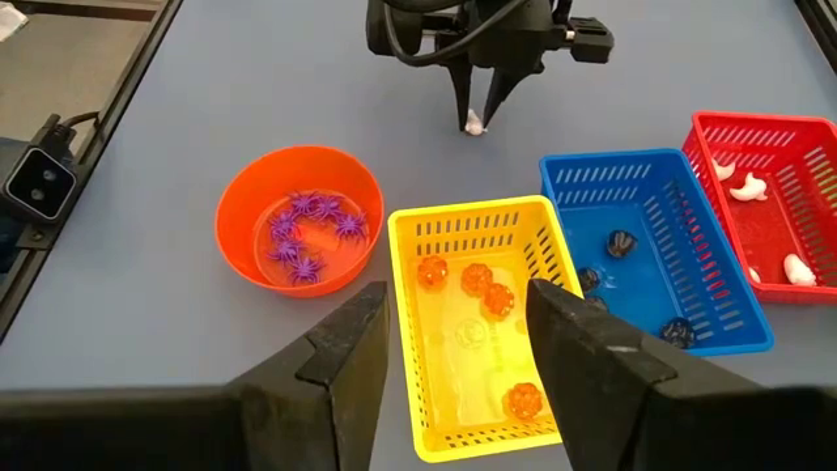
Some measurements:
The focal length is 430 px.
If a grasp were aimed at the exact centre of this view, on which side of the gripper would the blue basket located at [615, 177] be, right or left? Right.
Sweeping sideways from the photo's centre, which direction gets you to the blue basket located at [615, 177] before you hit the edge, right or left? Right.
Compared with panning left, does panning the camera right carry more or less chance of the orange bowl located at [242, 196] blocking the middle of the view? Less.
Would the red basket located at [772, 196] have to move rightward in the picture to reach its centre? No.
